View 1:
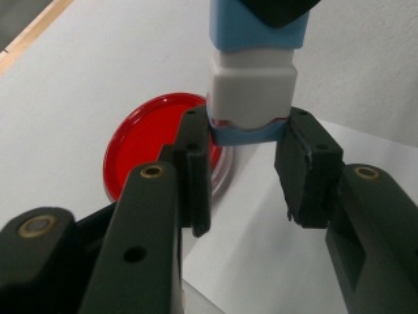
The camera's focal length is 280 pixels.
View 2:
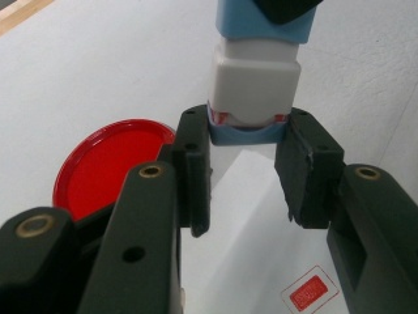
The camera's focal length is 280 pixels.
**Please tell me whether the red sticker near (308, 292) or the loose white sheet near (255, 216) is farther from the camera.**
the loose white sheet

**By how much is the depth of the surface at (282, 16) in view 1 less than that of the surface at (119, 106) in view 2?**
13.5 centimeters

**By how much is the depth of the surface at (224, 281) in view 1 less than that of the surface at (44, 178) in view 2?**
6.2 centimeters

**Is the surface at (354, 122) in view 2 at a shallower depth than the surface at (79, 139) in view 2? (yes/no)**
yes

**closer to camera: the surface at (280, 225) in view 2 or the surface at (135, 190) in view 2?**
the surface at (135, 190) in view 2

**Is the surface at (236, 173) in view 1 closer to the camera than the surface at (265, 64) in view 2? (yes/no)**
no

